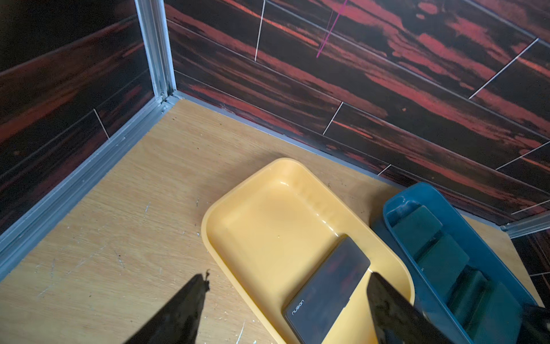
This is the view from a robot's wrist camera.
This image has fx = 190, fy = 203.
The estimated depth of the black pencil case near (327, 292) from the camera is 34.3 cm.
The estimated depth of the surface at (372, 294) from the camera is 8.7 cm.
The estimated depth of the surface at (380, 150) from the camera is 52.8 cm.
The estimated depth of the surface at (87, 242) from the camera is 30.0 cm.
